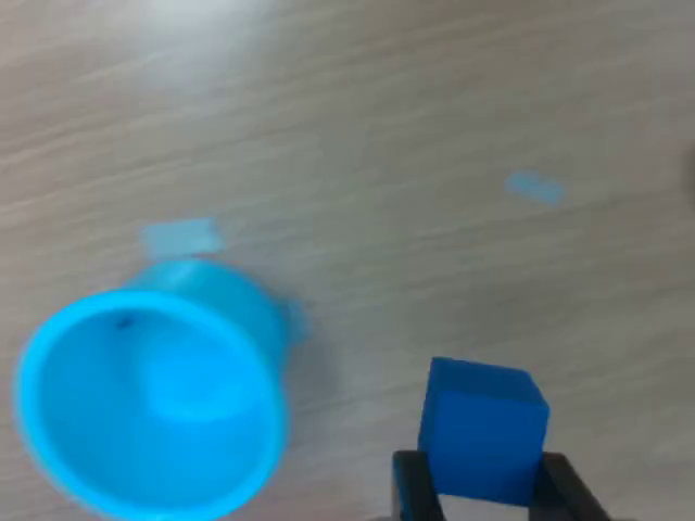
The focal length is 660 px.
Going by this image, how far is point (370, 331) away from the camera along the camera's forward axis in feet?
1.03

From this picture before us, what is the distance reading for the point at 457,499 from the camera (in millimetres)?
341

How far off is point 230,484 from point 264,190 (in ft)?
0.41

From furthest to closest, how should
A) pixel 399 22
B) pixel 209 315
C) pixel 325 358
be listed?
pixel 325 358, pixel 399 22, pixel 209 315

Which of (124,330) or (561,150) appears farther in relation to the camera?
(124,330)

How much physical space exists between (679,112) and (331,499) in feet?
0.80

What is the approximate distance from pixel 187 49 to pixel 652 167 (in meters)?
0.20

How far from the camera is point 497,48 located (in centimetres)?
27.2

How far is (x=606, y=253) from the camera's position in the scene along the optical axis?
0.30 meters

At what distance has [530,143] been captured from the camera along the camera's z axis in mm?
283

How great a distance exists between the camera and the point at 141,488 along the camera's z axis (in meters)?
0.28

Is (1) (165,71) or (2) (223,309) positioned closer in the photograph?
(2) (223,309)

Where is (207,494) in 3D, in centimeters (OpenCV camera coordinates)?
(-5.5, 9.2, 26.5)

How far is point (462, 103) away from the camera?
0.28 m

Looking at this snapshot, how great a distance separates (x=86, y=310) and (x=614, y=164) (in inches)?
8.62

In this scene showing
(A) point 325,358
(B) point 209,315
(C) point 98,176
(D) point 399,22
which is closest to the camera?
(B) point 209,315

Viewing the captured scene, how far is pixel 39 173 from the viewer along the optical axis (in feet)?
0.97

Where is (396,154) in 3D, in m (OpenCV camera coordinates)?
(0.022, -0.047, 0.287)

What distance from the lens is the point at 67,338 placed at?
262mm

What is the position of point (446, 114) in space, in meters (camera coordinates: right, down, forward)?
(0.042, -0.063, 0.281)

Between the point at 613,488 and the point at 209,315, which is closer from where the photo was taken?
the point at 209,315

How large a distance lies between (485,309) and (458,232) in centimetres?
4.0

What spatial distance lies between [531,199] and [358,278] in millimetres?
84
